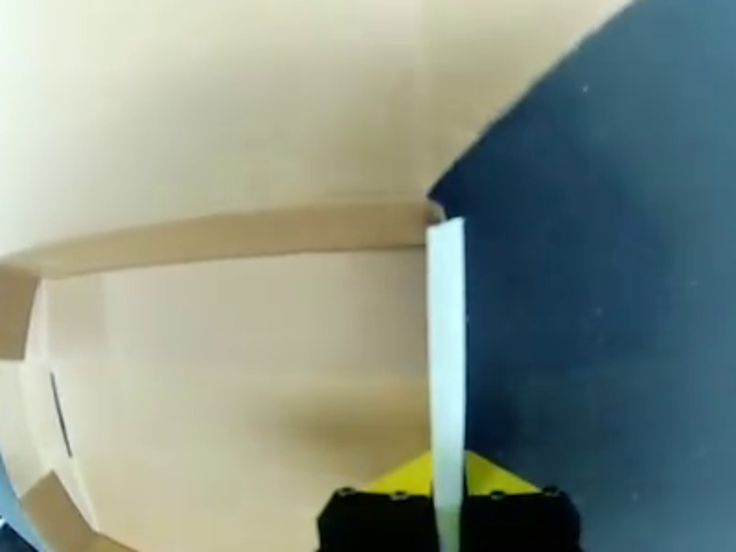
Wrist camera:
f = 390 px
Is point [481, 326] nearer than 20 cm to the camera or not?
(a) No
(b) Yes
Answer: (b) Yes
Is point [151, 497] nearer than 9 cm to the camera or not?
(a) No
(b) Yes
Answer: (a) No
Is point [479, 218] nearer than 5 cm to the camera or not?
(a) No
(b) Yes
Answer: (a) No
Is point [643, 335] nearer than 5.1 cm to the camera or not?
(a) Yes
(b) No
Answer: (b) No
